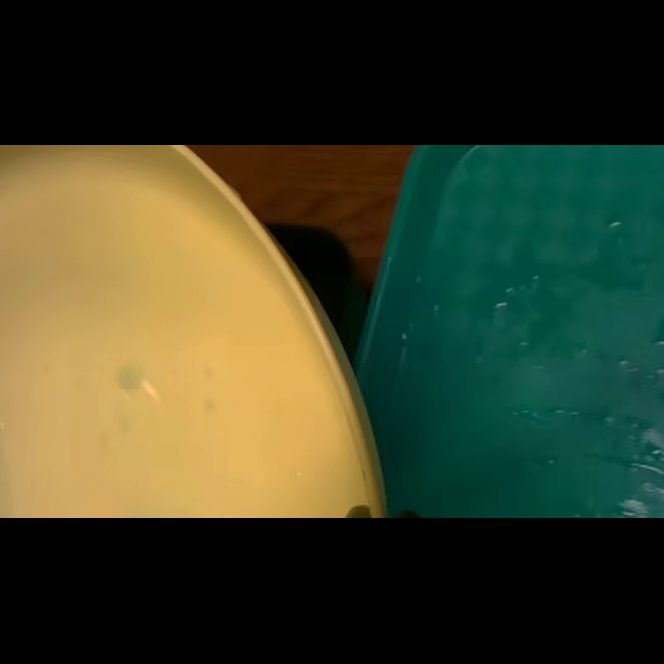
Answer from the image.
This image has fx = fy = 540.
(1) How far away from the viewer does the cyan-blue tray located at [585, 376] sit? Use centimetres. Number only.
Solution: 20.5
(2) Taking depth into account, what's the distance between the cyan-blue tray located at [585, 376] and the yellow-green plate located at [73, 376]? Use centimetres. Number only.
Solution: 17.9
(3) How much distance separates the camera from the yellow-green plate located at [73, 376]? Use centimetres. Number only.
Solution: 14.8
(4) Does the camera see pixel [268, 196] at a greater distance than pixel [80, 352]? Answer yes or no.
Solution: yes
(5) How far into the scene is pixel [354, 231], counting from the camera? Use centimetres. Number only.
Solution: 27.5
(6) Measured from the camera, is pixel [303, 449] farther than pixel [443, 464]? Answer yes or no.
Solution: no
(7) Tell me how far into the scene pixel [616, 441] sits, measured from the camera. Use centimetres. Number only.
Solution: 19.4
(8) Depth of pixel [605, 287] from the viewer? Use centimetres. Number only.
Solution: 21.2
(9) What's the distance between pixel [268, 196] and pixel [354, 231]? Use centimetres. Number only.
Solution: 6.1
